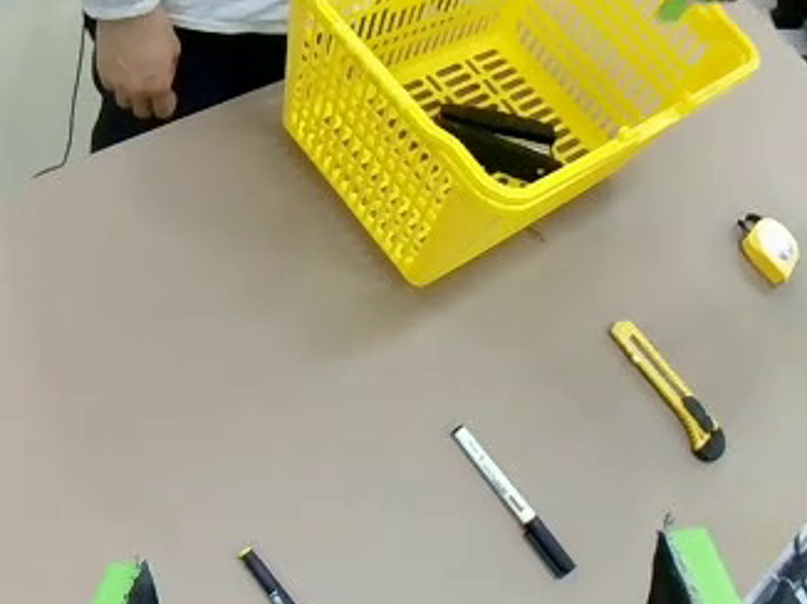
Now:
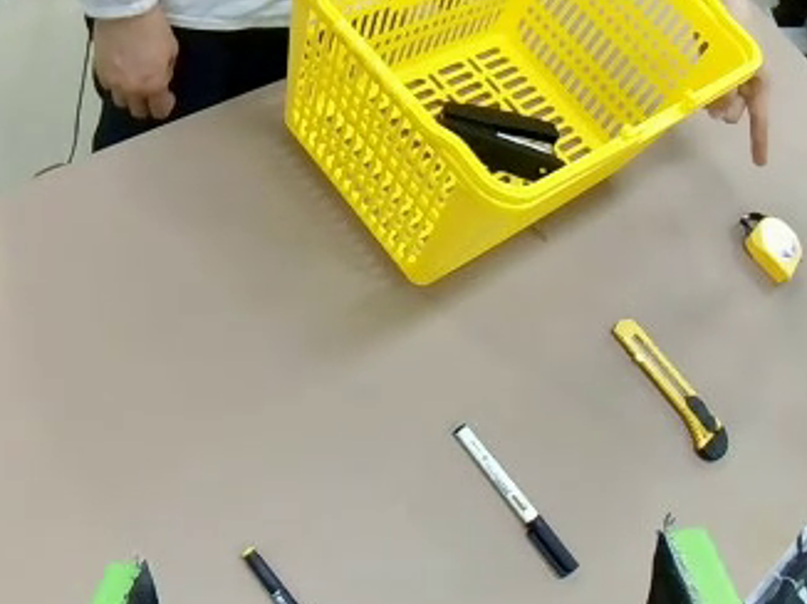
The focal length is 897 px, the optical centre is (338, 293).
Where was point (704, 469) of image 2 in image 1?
[701, 469]
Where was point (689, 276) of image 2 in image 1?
[686, 277]
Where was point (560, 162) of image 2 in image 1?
[558, 163]
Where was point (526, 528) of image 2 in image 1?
[523, 529]
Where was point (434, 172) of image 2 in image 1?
[432, 173]
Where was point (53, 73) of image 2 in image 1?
[51, 74]
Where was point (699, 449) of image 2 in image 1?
[696, 450]
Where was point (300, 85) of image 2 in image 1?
[298, 86]
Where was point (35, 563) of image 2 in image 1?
[34, 563]
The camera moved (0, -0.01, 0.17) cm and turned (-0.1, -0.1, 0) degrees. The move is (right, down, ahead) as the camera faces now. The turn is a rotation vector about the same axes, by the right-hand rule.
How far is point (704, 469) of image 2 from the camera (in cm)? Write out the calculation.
In image 1: (701, 469)
Lens distortion: too large to triangulate
Depth ~ 70.5 cm
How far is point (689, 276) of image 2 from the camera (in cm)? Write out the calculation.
In image 1: (686, 277)
Lens distortion: too large to triangulate
Depth ~ 80.1 cm
